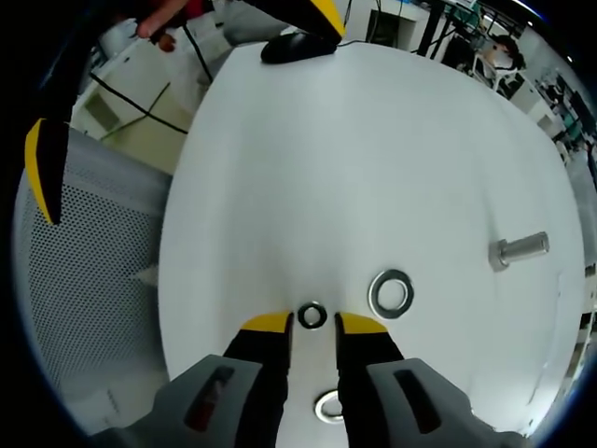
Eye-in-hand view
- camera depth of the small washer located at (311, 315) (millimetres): 120
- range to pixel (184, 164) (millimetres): 154
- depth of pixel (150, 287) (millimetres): 127
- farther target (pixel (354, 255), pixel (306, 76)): pixel (306, 76)
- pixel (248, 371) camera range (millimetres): 51
